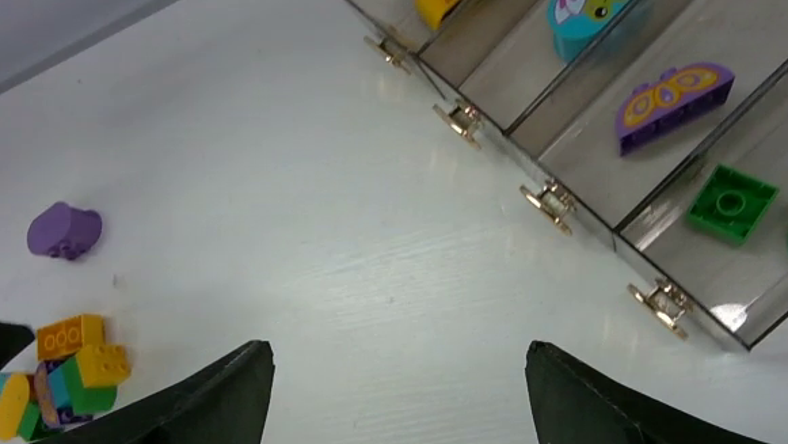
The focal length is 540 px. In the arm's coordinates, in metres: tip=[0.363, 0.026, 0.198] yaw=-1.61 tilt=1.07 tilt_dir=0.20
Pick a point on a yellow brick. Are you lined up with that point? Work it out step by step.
Yellow brick: at (105, 367)
Where the gripper would land, going straight down: (528, 359)
Error right in the picture ≈ -0.344 m
Error up in the picture ≈ -0.004 m
Picture right, in the arm's axes = (cos(yaw), sin(yaw)) = (cos(-1.61), sin(-1.61)) = (-0.039, -0.999)
Picture up, in the arm's axes = (-sin(yaw), cos(yaw)) = (0.999, -0.039)
Move = error right × picture right + error up × picture up = -0.344 × (-0.039, -0.999) + (-0.004) × (0.999, -0.039) = (0.009, 0.344) m
Target = tip + move = (0.363, 0.026) + (0.009, 0.344) = (0.372, 0.370) m
Distance to move = √(0.009² + 0.344²) = 0.344 m
Lined up (within 0.02 m)? 0.344 ≥ 0.02, so no
